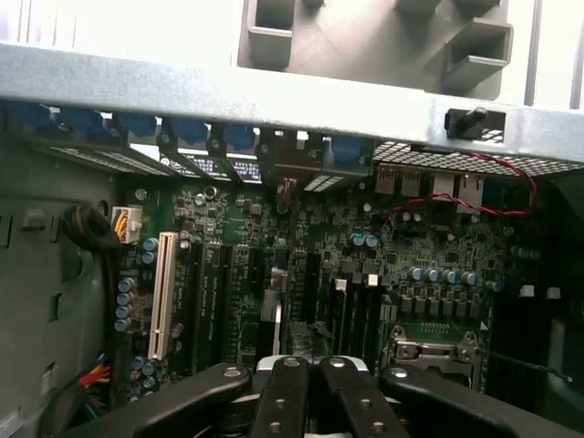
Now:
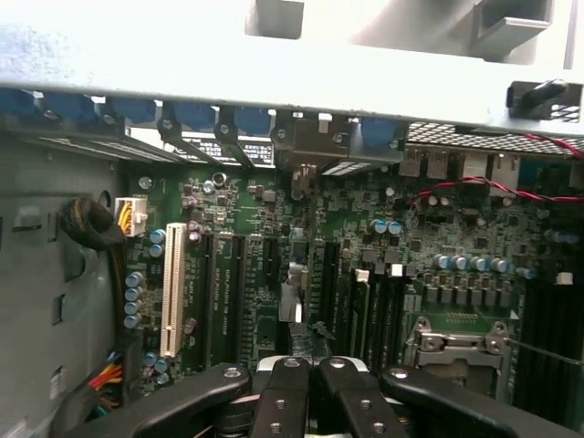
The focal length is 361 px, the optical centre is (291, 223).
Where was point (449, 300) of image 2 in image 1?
[422, 310]
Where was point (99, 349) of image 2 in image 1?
[89, 350]
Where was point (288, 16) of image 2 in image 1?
[280, 47]
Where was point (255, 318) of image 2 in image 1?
[240, 324]
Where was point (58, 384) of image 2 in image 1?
[50, 380]
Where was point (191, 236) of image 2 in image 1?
[182, 245]
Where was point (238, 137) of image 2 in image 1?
[228, 153]
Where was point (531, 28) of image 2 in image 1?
[491, 66]
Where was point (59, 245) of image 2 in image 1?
[59, 246]
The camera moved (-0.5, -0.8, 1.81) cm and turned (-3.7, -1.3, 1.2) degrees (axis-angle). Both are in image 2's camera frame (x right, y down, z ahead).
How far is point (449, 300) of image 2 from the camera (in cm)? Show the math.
Match in image 1: (422, 310)
Lens distortion: small
Without the rotation = (422, 310) rotated by (3.7, 1.3, -1.2) degrees = (431, 283)
Disparity in x = 431 - 449 = -18 px
Pixels from centre = 431 - 291 = 140 px
Depth = (focal length * move right - pixels from centre * move ahead) / disparity = (361 * (-0.5) - 140 * 1.81) / (-18) = (-180.5 - 253.4) / (-18) = -433.9 / (-18) = 24.1 cm
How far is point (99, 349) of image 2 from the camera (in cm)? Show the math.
Match in image 1: (89, 350)
Lens distortion: small
Without the rotation = (89, 350) rotated by (3.7, 1.3, -1.2) degrees = (106, 327)
Disparity in y = 327 - 349 = -22 px
Pixels from centre = 327 - 223 = 104 px
Depth = (focal length * move down - pixels from centre * move ahead) / disparity = (361 * (-0.8) - 104 * 1.81) / (-22) = (-288.8 - 188.24) / (-22) = -477.04 / (-22) = 21.7 cm
